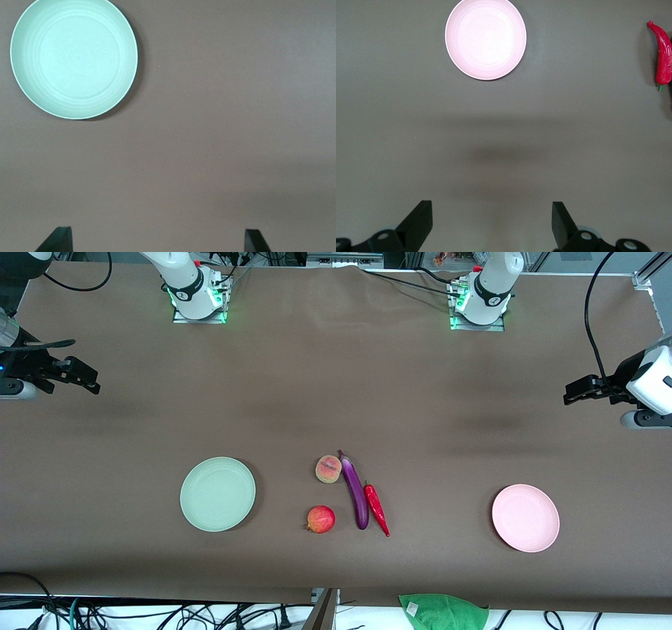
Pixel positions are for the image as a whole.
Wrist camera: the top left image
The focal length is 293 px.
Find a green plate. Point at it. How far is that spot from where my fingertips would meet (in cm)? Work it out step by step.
Where the fingertips would meet: pixel (161, 235), depth ≈ 16.4 cm
Green plate: pixel (73, 53), depth ≈ 53.9 cm
Ahead = object depth - fingertip depth = 53.9 - 16.4 = 37.5 cm
Right of the fingertips ≈ -18.8 cm
Down from the fingertips ≈ -19.8 cm
Total distance = sqrt(ahead^2 + right^2 + down^2) = sqrt(37.5^2 + (-18.8)^2 + (-19.8)^2) = 46.4 cm
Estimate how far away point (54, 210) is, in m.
0.577
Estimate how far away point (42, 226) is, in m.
0.581
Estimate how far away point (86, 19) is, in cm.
53.1
